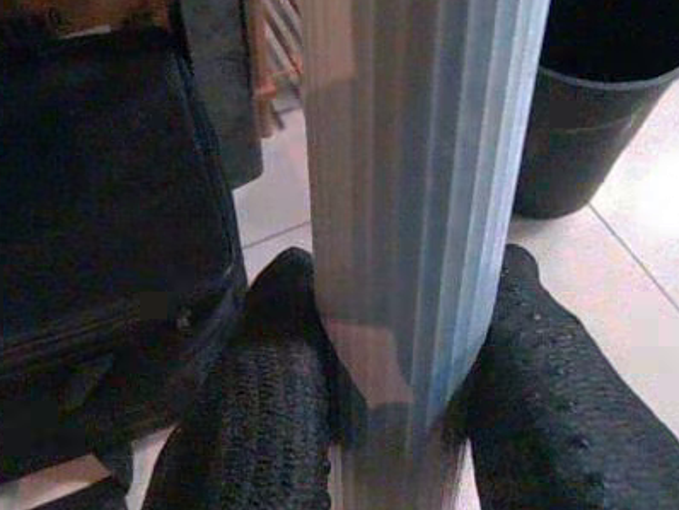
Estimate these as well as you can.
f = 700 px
<question>Find the pole and give the pixel. Not visible? Then just say 'missing'.</question>
<answer>(425,169)</answer>
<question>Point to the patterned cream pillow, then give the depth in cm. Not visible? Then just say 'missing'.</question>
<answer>missing</answer>
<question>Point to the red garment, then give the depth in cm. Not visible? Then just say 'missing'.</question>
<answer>missing</answer>
